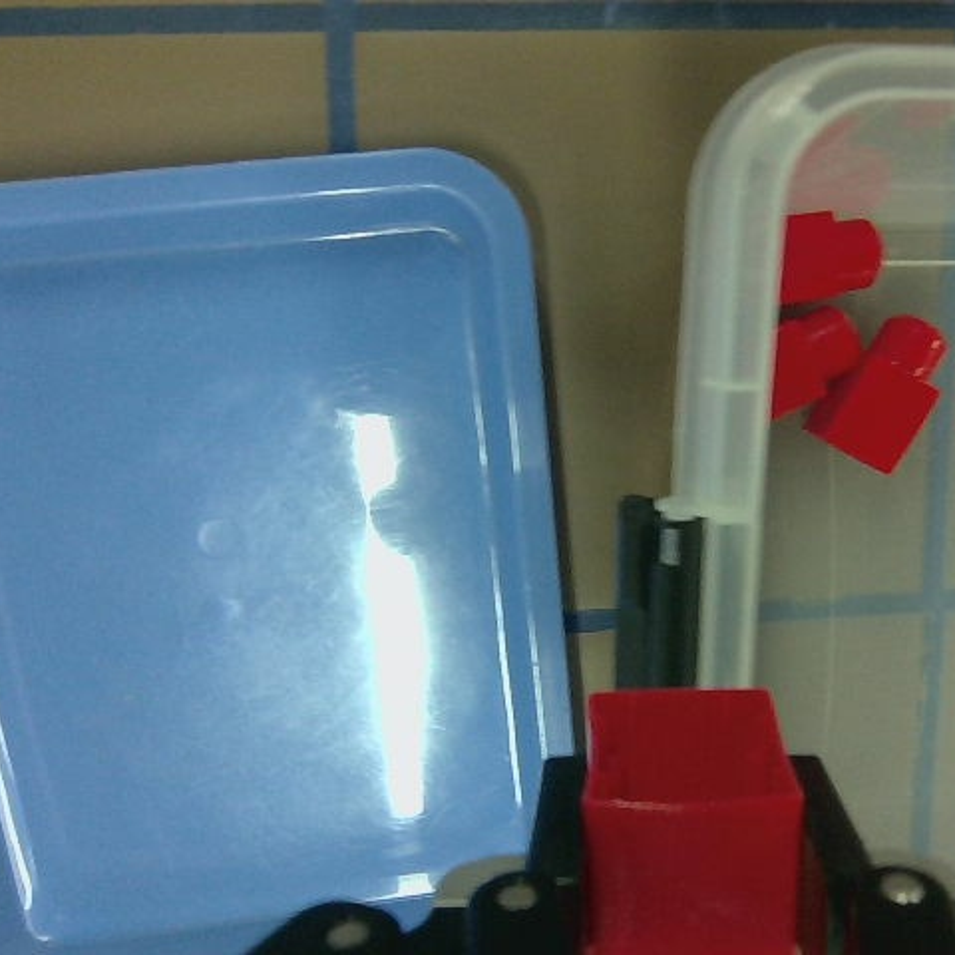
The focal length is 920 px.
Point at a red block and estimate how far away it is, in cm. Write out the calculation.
Position in the image: (691, 796)
Edges: (585, 822), (800, 822)
Apparent size = 800 - 585 = 215 px
Real size ≈ 2.9 cm
Distance = focal length * real size / apparent size = 920 * 2.9 / 215 = 12.4 cm
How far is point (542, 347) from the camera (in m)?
0.37
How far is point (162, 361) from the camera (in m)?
0.35
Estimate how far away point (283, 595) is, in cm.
37.5
